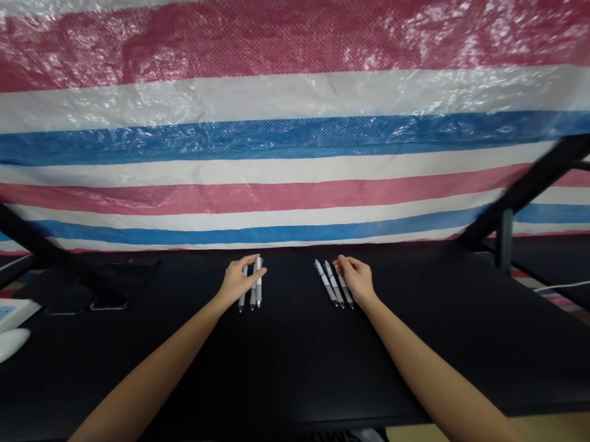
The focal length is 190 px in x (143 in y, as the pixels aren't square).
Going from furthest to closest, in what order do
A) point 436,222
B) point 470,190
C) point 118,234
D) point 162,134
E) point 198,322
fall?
point 436,222
point 470,190
point 118,234
point 198,322
point 162,134

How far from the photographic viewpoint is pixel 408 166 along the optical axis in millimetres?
364

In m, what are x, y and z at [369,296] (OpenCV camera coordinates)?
(0.134, 0.182, 0.379)

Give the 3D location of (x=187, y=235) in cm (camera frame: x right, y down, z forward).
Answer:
(-24.0, 4.2, 40.3)

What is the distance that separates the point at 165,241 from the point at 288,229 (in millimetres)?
292

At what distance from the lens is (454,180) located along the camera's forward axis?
429 mm

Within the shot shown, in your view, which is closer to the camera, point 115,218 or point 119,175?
point 119,175

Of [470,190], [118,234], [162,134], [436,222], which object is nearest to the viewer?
[162,134]

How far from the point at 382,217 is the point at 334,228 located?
0.358 feet

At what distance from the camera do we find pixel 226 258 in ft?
1.755

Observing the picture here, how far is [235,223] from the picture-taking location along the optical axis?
0.385 metres

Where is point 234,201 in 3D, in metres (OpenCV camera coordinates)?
(-0.114, -0.049, 0.352)

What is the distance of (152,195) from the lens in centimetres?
32.4

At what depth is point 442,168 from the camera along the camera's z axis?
38.7 cm

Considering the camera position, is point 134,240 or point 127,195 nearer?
point 127,195

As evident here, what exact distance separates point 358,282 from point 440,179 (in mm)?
301

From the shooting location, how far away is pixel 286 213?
39.3 centimetres

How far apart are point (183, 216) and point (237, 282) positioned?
0.659 feet

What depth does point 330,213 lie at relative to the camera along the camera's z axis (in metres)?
0.415

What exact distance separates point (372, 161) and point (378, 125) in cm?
6.9

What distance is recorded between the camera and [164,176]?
0.314m

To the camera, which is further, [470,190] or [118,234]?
[470,190]

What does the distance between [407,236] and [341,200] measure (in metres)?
0.286
